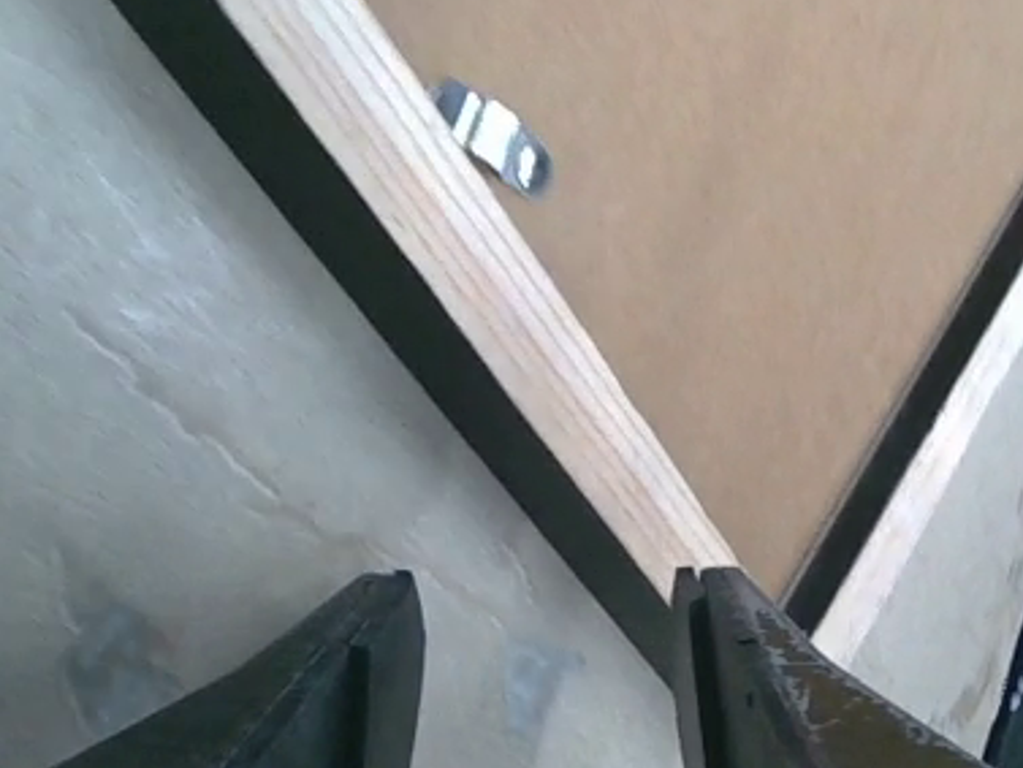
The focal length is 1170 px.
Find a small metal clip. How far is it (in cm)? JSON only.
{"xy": [497, 139], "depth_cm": 15.5}
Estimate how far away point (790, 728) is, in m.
0.092
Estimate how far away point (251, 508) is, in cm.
14.6
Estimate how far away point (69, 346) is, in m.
0.127
